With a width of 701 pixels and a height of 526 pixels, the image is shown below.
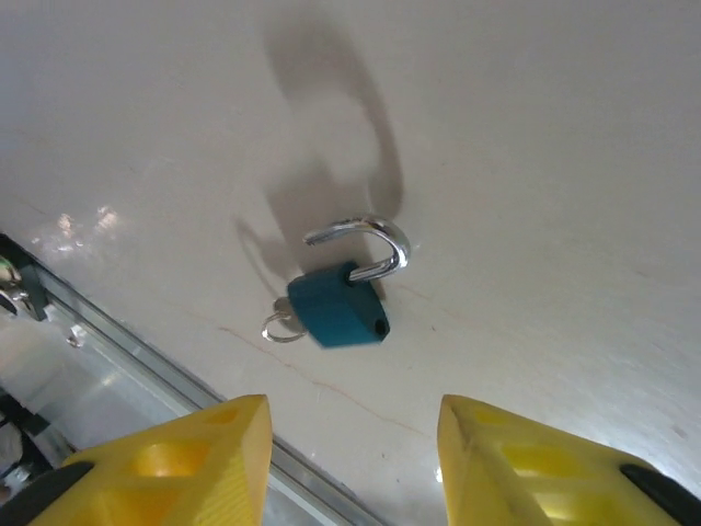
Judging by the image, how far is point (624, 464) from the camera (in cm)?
6.3

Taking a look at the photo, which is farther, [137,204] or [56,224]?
[56,224]

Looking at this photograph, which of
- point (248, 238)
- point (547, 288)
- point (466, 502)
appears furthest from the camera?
point (248, 238)

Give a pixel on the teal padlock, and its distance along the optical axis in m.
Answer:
(337, 308), 0.120 m

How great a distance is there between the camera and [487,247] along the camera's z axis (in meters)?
0.10

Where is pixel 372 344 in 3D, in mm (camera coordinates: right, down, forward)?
(8, 26, 138)

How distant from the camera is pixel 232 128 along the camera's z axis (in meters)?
0.12

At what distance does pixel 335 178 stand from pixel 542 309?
2.30 inches

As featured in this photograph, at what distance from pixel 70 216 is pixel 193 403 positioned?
0.13 meters

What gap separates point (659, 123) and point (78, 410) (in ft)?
1.95

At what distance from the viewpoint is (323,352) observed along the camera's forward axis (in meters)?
0.15

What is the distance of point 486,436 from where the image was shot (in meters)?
0.07

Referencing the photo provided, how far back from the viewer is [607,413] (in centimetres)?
10.5

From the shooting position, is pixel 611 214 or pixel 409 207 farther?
pixel 409 207

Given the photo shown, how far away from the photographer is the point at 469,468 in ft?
0.23

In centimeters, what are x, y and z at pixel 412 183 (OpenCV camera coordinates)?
(1.5, -1.8, 9.8)

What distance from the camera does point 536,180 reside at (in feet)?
0.27

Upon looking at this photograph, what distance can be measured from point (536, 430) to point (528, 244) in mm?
38
